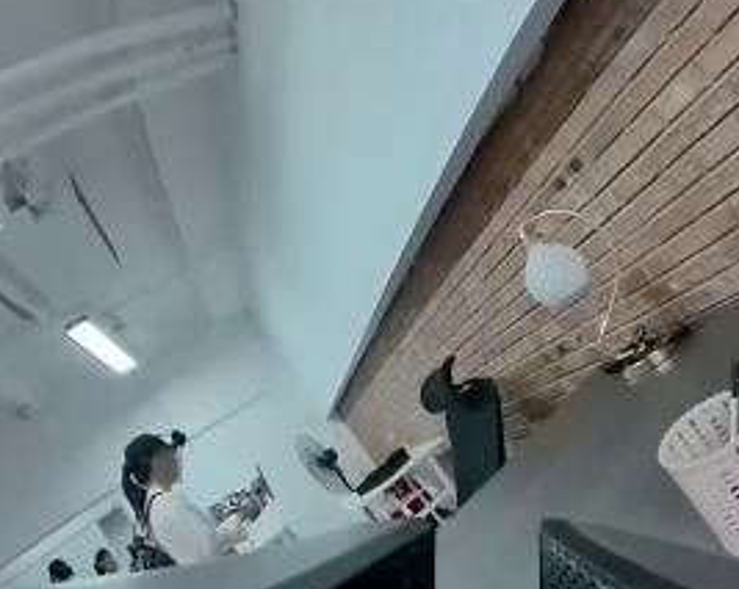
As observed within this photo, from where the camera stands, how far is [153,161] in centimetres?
258.4

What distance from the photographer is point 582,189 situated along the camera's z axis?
84.9 cm

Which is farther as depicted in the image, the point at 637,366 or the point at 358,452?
the point at 358,452

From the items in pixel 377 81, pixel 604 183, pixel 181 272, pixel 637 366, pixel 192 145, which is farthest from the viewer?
pixel 181 272

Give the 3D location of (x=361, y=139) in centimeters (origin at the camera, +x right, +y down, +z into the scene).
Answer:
(-3.8, -48.8, 130.6)

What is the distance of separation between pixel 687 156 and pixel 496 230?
0.605 meters

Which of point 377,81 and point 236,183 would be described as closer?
point 377,81

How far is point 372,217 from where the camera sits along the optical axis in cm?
147.9

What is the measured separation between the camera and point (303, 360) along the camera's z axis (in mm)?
3961

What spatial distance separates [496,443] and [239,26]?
1983 mm

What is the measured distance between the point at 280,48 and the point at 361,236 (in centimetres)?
77.3

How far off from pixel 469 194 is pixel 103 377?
5052 millimetres

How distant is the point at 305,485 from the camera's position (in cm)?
444.3

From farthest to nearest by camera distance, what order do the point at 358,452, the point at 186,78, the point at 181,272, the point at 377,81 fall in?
the point at 358,452
the point at 181,272
the point at 186,78
the point at 377,81

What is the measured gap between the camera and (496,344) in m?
1.433

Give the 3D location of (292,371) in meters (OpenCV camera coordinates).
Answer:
(-0.922, 0.895, 4.947)

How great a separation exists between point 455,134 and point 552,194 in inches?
10.89

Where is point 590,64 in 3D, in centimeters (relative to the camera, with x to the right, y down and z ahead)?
(41.5, -47.3, 69.7)

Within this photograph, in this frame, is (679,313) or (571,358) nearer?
(679,313)

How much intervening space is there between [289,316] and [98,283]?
1.591 m

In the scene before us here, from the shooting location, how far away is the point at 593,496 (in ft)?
1.425

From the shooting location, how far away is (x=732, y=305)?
1.943ft

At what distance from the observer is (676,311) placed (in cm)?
75.0
